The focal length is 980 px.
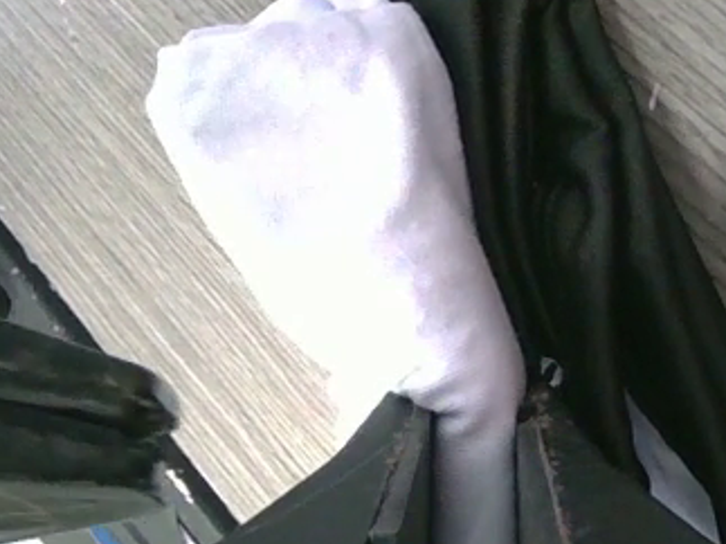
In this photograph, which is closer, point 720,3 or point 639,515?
point 639,515

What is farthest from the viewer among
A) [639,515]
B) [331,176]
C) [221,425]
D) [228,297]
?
[221,425]

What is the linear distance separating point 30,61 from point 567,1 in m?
0.180

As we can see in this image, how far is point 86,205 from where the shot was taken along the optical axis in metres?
0.277

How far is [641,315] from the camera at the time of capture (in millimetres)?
137

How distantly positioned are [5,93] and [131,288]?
0.070 metres

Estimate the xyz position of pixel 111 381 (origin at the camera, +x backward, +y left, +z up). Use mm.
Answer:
(-105, 26, -11)

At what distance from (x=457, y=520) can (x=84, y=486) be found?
0.049m

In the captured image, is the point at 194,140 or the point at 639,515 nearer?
the point at 639,515

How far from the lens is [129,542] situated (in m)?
0.324

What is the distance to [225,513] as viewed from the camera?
276 mm

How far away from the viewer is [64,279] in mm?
302

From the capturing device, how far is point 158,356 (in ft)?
0.898

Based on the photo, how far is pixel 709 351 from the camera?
0.135 m

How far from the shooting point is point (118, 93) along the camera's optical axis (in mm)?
247

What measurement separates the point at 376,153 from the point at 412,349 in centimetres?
2.6

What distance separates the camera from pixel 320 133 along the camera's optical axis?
0.420 feet

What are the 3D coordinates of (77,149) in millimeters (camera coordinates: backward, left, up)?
(-271, 75, 33)

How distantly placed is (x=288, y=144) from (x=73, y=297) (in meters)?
0.189

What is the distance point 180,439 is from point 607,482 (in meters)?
0.198

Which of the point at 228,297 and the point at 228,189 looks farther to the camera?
the point at 228,297

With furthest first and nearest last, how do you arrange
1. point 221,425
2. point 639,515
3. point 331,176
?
1. point 221,425
2. point 331,176
3. point 639,515

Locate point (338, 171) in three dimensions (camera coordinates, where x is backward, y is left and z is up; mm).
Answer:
(-127, 3, 13)
